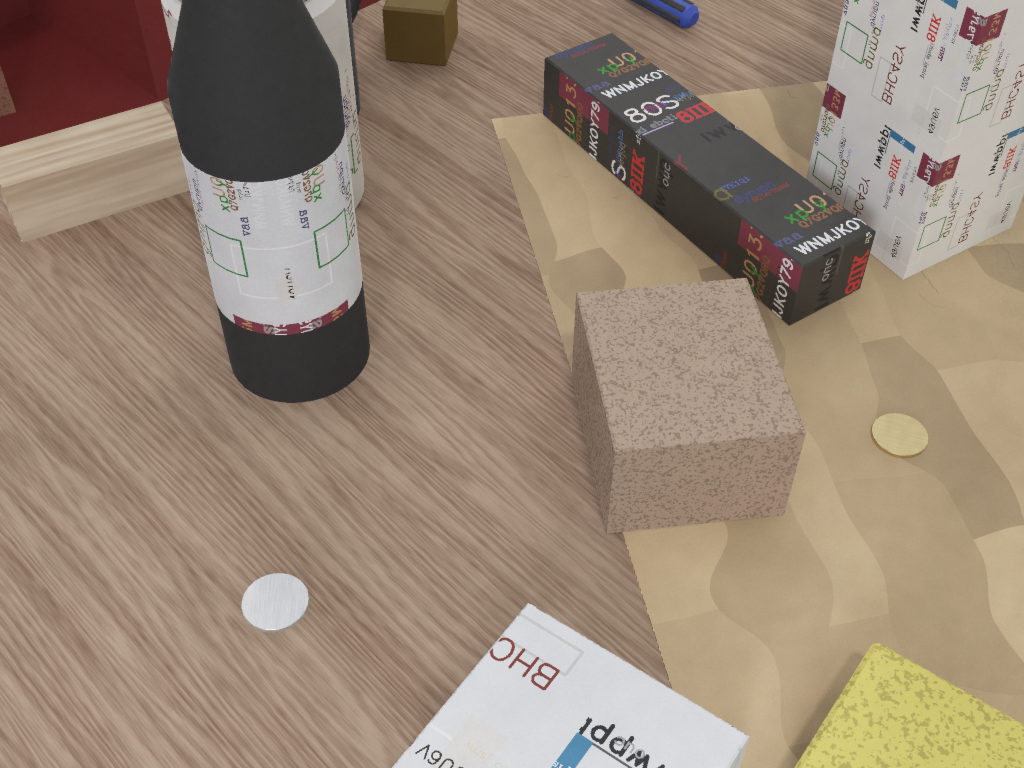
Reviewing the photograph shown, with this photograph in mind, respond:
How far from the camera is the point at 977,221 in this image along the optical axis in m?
0.576

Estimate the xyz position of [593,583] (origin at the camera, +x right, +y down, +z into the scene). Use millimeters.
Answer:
(30, 73, 462)

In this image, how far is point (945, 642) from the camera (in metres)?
0.445

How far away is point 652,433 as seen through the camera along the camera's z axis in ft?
1.459

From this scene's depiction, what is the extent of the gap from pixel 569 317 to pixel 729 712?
0.198 meters

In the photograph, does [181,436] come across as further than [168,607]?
Yes

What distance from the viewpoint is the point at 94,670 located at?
17.20 inches

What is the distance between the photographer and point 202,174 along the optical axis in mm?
443

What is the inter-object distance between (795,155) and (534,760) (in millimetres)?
368

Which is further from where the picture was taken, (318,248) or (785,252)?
(785,252)

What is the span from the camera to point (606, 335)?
478 millimetres

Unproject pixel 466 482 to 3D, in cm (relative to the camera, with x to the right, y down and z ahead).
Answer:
(-1.8, 3.9, 49.4)

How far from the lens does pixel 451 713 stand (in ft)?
1.301

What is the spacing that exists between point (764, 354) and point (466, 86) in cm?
28.3

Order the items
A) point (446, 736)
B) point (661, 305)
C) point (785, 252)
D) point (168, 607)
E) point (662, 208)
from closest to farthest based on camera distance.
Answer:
point (446, 736), point (168, 607), point (661, 305), point (785, 252), point (662, 208)

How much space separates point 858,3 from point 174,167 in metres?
0.323

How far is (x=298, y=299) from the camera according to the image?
481 millimetres
